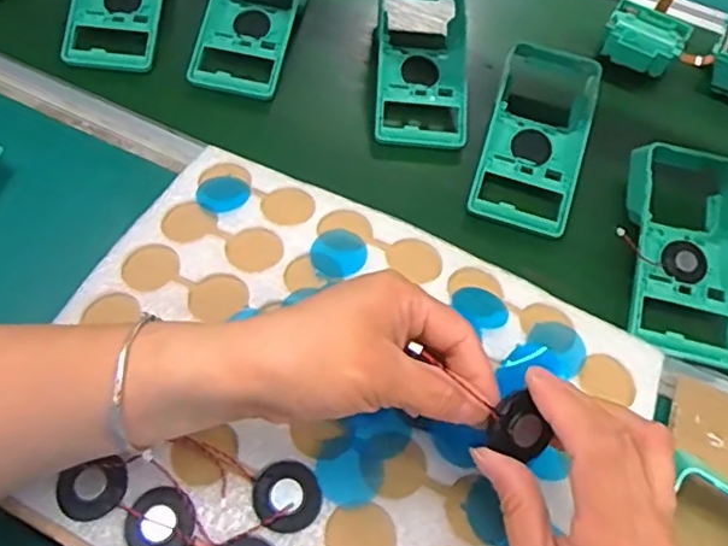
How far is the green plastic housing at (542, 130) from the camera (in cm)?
57.5
